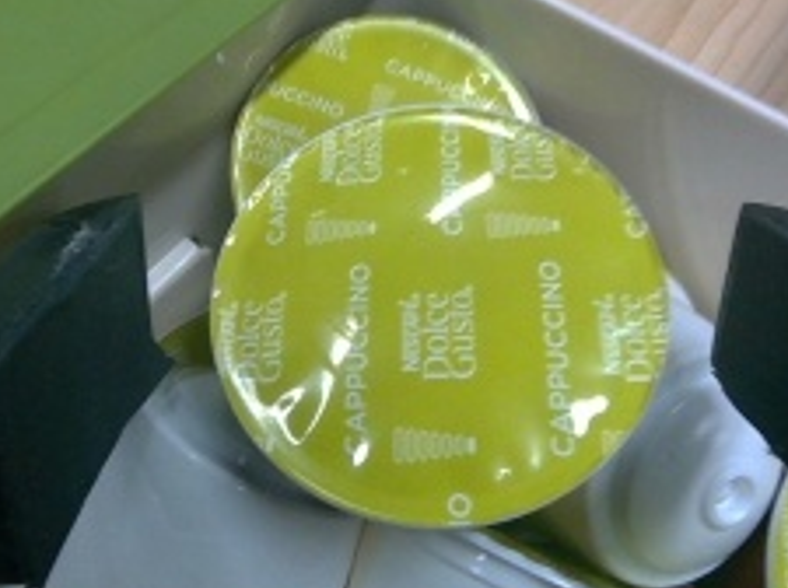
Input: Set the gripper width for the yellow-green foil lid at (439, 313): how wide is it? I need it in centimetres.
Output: 5.2 centimetres.
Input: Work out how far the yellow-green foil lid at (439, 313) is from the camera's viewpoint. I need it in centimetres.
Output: 8.7 centimetres.
